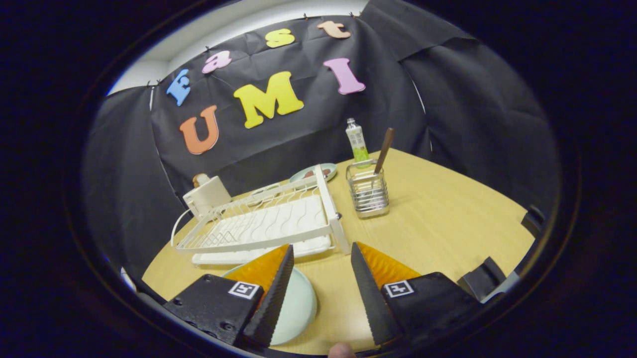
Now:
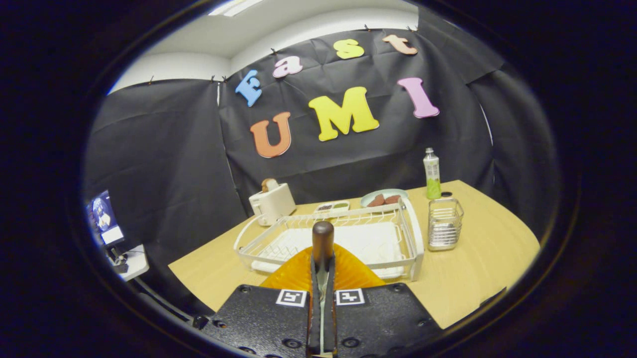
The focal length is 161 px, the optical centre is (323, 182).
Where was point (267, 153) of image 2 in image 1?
[198, 149]
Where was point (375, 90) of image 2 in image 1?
[300, 73]
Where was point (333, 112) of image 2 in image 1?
[257, 99]
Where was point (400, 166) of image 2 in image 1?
[328, 142]
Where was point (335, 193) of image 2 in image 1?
[268, 178]
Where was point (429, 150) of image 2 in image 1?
[350, 120]
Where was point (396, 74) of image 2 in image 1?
[323, 56]
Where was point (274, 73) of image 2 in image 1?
[204, 69]
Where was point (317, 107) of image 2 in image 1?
[242, 95]
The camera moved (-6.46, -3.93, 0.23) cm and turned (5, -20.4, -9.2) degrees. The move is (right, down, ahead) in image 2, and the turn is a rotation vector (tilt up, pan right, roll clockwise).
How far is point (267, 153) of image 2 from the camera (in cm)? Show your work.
Match in image 1: (198, 149)
Lens distortion: too large to triangulate
Estimated depth: about 100.8 cm
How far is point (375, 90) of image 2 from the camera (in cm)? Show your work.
Match in image 1: (300, 73)
Lens distortion: too large to triangulate
Estimated depth: about 72.5 cm
